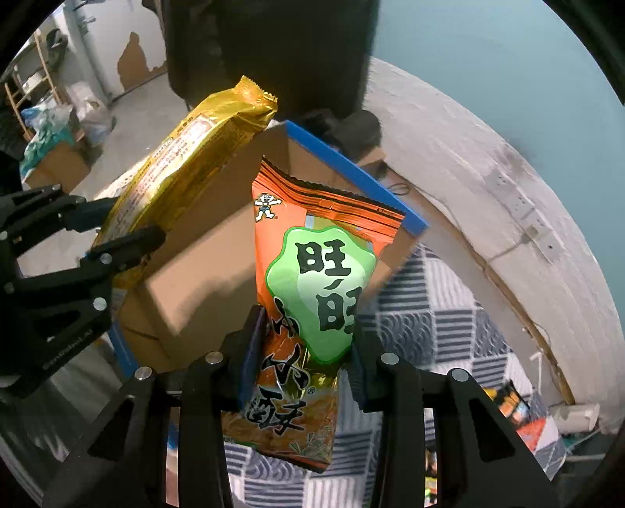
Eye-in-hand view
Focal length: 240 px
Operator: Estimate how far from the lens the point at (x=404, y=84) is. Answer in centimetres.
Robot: 56.8 centimetres
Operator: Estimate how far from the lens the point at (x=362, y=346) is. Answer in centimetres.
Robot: 8.6 centimetres
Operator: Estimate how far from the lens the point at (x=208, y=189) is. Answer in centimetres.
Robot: 28.2 centimetres
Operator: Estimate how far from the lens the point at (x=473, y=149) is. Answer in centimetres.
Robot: 52.5 centimetres
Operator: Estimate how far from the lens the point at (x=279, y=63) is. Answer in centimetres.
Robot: 46.4 centimetres
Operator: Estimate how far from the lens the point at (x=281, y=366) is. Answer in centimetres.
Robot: 8.8 centimetres
